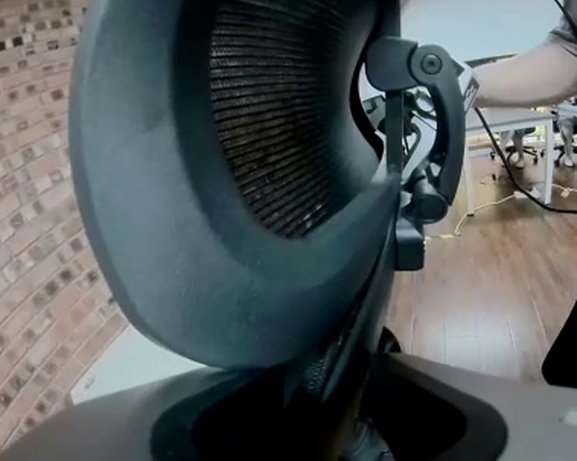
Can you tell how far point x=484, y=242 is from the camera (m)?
1.236m
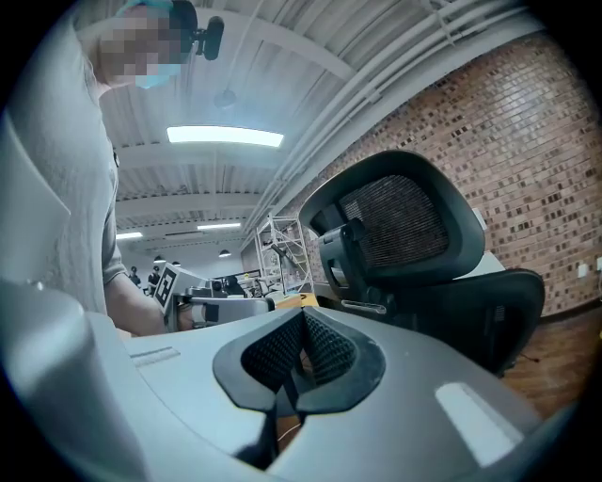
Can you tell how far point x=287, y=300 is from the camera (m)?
0.916m
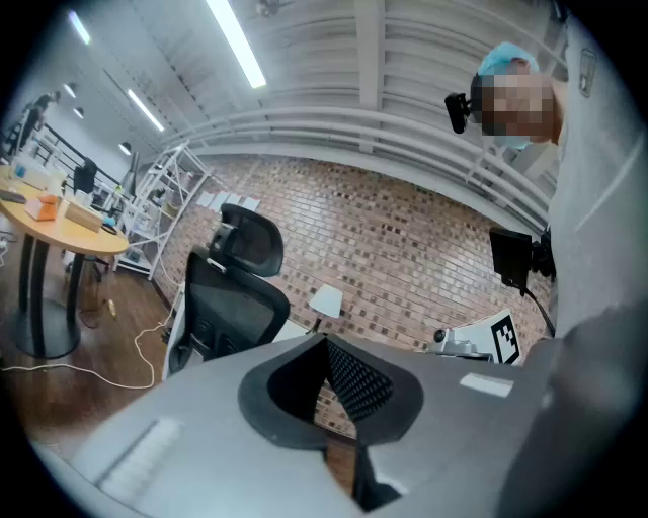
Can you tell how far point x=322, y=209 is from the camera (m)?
1.365m
